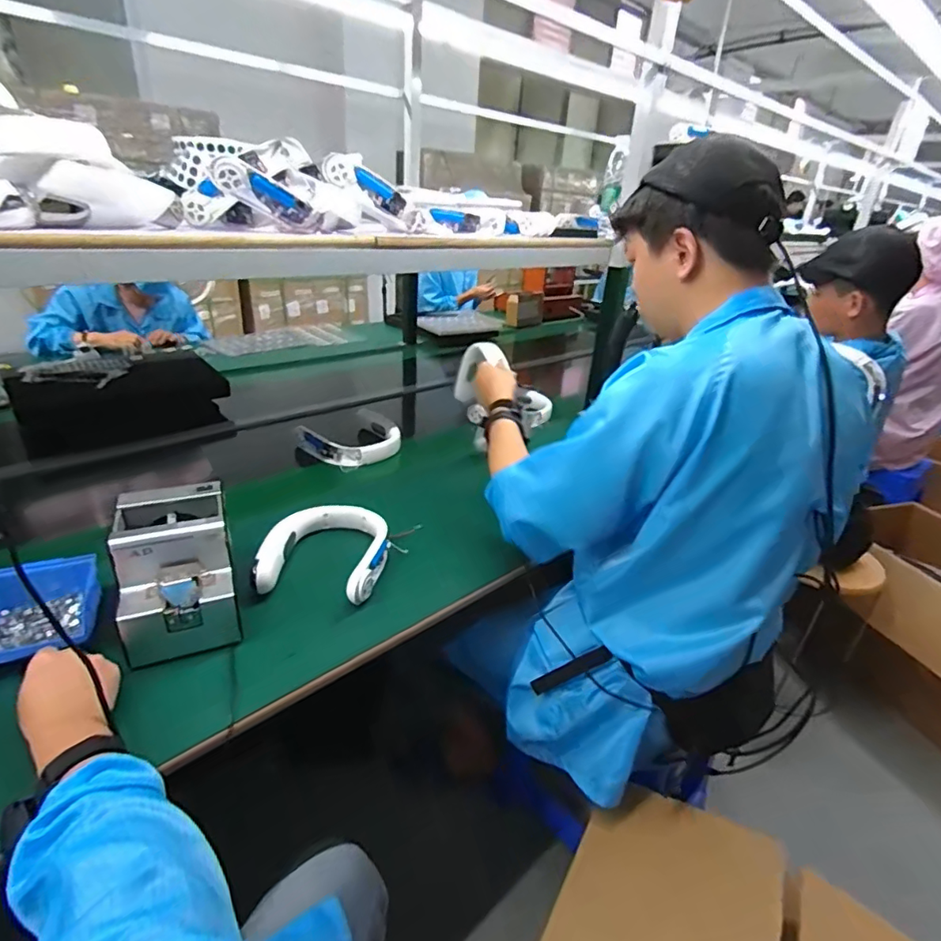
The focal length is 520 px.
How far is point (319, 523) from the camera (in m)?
0.796
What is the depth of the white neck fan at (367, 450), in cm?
122.1
